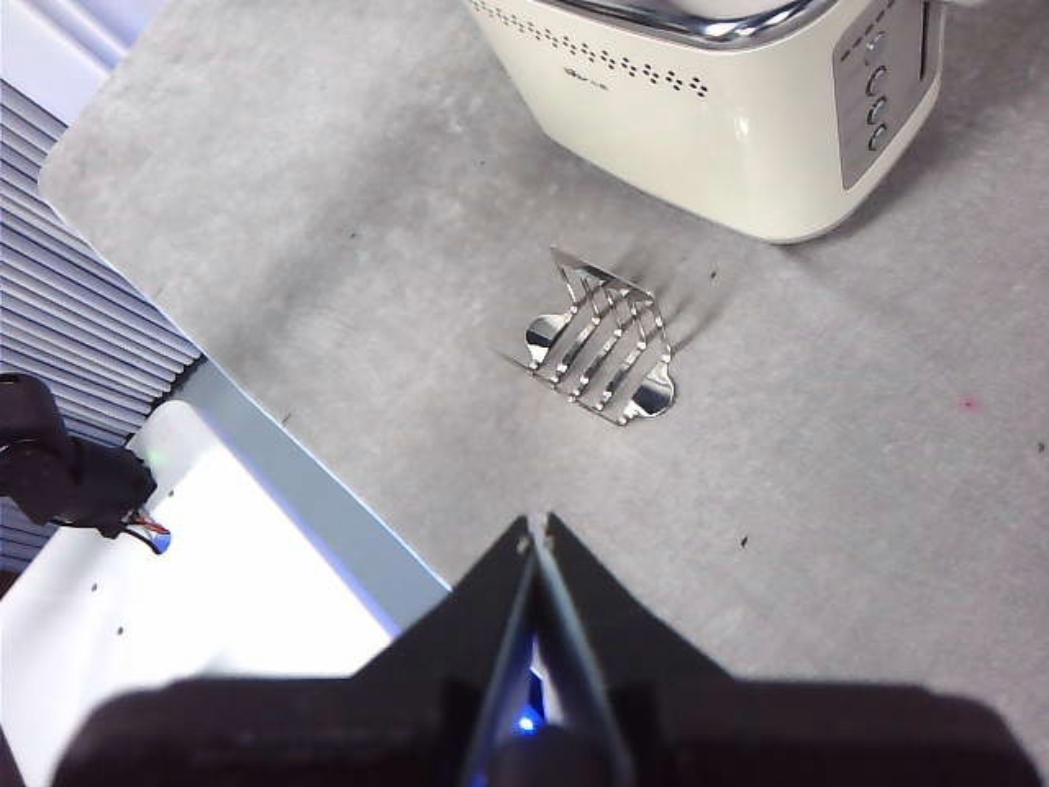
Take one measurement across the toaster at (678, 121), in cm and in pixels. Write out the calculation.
Physical size ≈ 23.1 cm
Opposite edges: (538, 121), (923, 121)
Size in pixels = 923 - 538 = 385 px
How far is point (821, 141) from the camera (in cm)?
34.9
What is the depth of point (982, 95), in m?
0.428
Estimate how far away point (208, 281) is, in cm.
64.6
